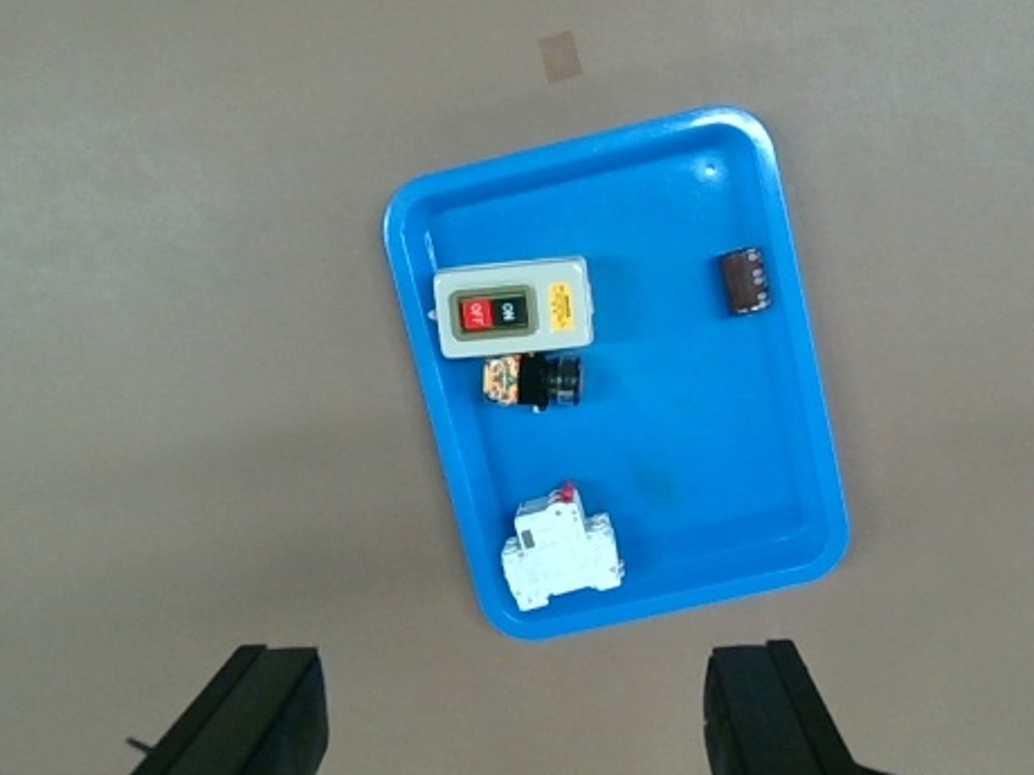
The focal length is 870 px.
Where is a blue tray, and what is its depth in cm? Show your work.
Pixel: (695, 436)
Endpoints: (566, 143), (678, 606)
Size in the image = √((678 - 566)² + (606 - 143)²) = 476 px
True size ≈ 32.6 cm
Depth = focal length × true size / size in the image = 870 × 32.6 / 476 = 59.6 cm
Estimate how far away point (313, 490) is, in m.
0.63
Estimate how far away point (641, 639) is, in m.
0.65
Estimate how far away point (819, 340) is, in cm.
60.8
